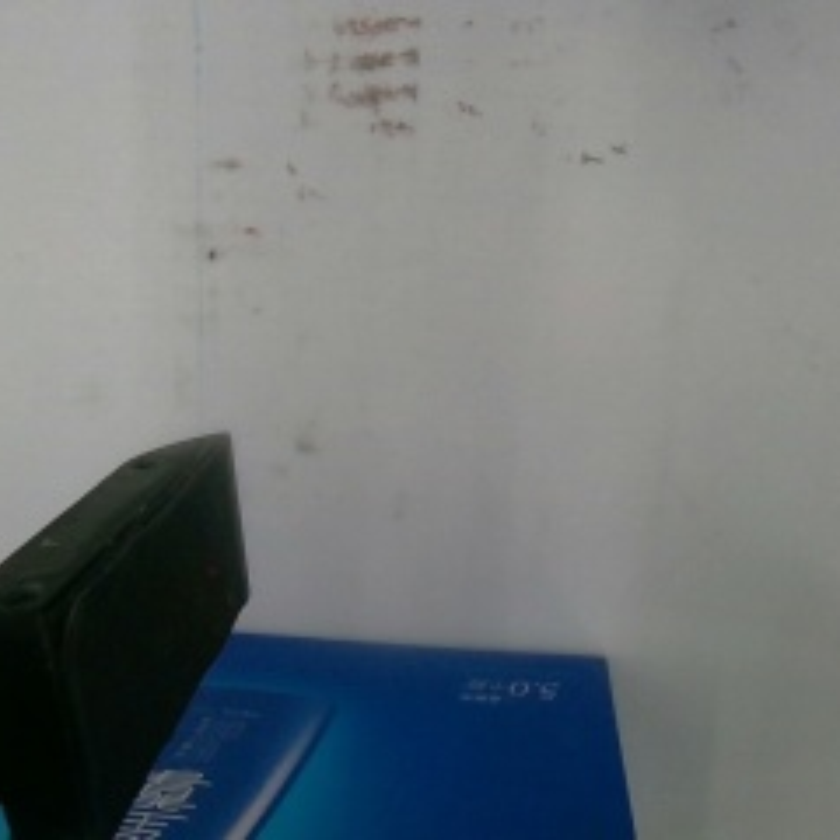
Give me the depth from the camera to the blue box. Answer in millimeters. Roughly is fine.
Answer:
236 mm
